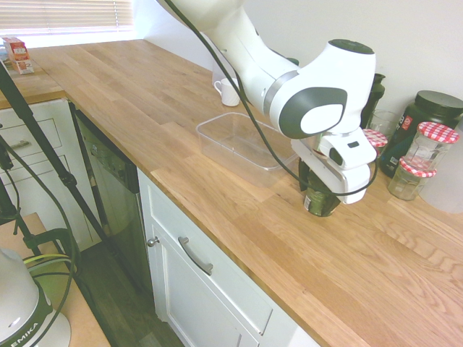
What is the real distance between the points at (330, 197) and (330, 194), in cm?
0.7
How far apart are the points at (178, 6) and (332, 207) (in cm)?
46.5
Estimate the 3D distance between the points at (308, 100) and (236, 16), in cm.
14.8
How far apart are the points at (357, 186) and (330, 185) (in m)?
0.062
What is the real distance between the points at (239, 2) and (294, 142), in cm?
37.9
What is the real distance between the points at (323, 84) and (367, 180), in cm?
19.3
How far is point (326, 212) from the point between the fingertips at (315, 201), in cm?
5.5
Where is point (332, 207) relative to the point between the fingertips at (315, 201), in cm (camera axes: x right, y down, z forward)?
1.7, 0.6, -6.4
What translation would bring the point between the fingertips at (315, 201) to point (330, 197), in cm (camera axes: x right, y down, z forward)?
0.6, -1.6, -8.5
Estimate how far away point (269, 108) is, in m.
0.423
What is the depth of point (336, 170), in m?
0.512
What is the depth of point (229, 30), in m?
0.391
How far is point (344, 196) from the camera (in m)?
0.503
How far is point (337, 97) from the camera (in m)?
0.395
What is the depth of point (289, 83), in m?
0.399
